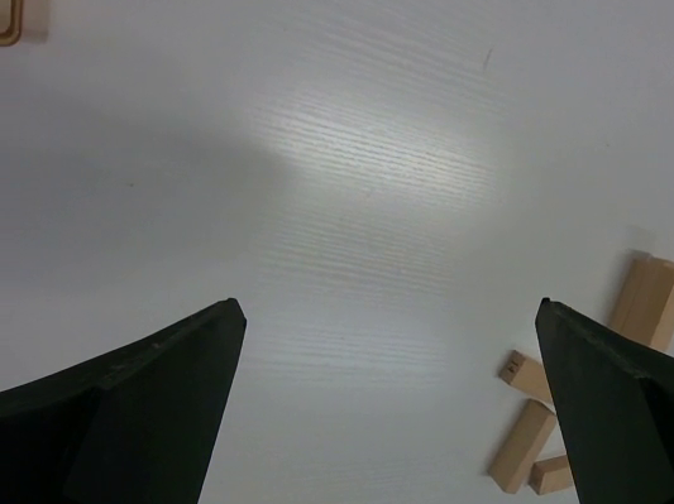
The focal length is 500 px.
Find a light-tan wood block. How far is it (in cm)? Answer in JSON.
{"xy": [551, 475], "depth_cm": 43.7}
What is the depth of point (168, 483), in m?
0.103
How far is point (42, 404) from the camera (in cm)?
7.2
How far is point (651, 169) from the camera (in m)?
0.393
